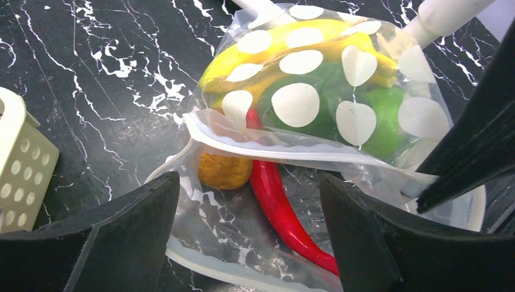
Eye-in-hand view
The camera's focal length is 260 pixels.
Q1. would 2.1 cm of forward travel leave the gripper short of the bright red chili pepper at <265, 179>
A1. Yep.

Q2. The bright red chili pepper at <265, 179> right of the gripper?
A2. Yep.

